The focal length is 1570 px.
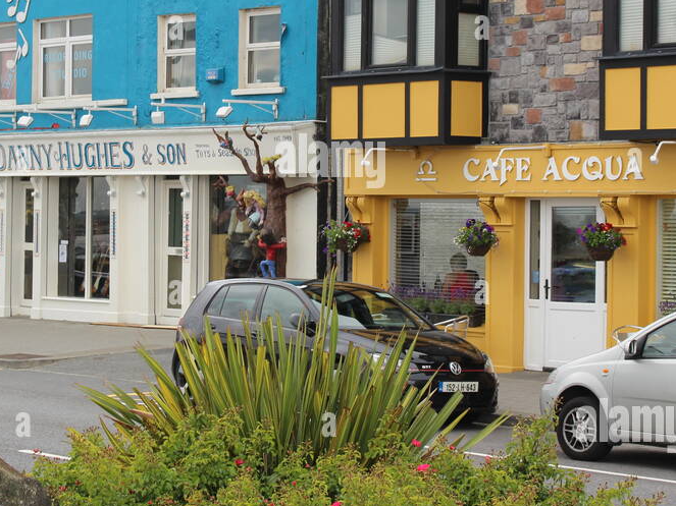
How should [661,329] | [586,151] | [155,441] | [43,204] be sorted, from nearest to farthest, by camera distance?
[155,441] < [661,329] < [586,151] < [43,204]

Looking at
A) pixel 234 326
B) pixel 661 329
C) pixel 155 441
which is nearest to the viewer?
pixel 155 441

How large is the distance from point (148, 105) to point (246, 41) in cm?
257

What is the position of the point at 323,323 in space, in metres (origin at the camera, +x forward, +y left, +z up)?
(6.54, 0.06, -0.29)

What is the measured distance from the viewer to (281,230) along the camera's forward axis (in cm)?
2495

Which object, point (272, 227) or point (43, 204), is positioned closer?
point (272, 227)

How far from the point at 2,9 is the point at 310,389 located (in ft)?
83.5

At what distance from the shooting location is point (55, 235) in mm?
29727

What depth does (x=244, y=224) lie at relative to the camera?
85.3 ft

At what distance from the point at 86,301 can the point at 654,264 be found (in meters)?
12.3

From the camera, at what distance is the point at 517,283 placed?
21752mm

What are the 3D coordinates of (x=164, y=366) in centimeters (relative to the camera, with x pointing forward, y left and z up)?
(2226, 245, -160)

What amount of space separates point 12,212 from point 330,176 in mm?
8688

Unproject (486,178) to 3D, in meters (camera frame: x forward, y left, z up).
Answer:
(21.83, -2.07, 1.03)

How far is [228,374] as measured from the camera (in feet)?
20.5

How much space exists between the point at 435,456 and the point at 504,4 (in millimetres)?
16565

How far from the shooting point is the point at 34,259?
98.4 ft

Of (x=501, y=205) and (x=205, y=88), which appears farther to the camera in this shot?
(x=205, y=88)

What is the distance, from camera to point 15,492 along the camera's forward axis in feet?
18.9

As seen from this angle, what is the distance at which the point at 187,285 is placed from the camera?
27.0 meters

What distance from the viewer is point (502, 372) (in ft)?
70.8

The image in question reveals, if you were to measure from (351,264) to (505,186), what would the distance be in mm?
3286

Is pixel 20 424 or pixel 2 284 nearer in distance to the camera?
pixel 20 424
